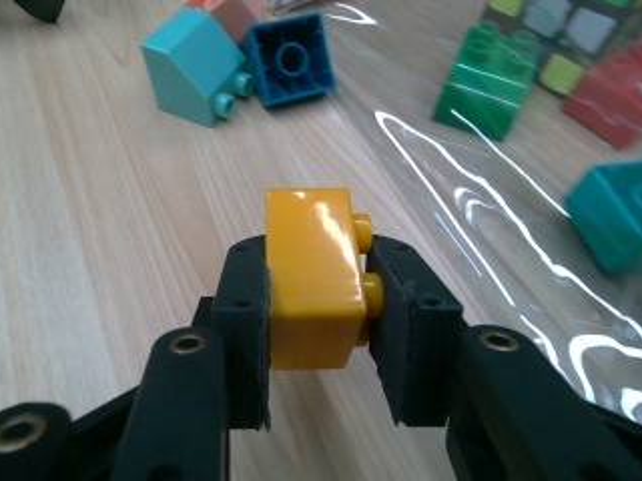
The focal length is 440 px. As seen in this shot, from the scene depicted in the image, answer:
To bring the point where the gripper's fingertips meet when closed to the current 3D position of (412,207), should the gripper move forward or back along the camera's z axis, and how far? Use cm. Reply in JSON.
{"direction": "forward", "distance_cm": 5.5}

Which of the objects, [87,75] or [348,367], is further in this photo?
[87,75]

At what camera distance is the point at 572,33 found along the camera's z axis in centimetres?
19.1

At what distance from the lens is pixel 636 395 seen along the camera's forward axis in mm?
134

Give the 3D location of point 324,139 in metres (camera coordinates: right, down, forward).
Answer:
(0.001, -0.043, 0.185)

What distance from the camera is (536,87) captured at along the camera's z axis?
0.696 ft

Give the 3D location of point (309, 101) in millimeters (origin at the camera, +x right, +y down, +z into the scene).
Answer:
(-5, -63, 198)

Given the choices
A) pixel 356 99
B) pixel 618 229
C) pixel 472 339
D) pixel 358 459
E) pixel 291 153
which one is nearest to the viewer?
pixel 472 339

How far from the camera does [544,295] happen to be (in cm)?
15.1

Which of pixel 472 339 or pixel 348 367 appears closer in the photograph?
pixel 472 339

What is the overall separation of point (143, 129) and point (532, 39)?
17.6 cm

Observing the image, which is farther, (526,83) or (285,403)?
(526,83)

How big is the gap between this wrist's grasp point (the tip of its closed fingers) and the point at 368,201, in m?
0.063

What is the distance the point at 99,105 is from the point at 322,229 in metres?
0.152

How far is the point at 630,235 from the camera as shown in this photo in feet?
0.484

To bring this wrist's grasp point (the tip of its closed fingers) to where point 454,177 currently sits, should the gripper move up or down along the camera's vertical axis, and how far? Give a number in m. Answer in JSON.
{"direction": "up", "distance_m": 0.032}

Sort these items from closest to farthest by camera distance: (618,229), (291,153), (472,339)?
(472,339) → (618,229) → (291,153)

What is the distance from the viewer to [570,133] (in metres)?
0.197

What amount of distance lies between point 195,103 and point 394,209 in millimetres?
91

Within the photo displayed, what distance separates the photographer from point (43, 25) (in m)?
0.221

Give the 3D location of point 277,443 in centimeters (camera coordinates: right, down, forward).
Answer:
(-1.2, 5.6, 11.9)

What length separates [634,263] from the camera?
0.152 metres

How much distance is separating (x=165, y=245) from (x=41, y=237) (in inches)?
1.81

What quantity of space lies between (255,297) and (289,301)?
1.1cm

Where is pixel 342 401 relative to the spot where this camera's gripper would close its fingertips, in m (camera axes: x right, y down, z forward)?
(0.007, 0.040, 0.014)

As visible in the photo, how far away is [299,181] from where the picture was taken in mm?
172
